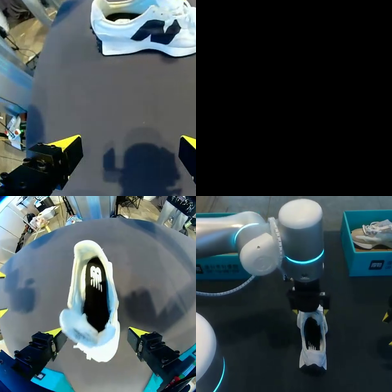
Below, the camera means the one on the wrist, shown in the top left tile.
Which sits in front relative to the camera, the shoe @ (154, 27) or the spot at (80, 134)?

the shoe @ (154, 27)

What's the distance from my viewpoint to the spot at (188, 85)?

0.222m

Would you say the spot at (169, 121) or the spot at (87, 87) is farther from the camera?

the spot at (87, 87)

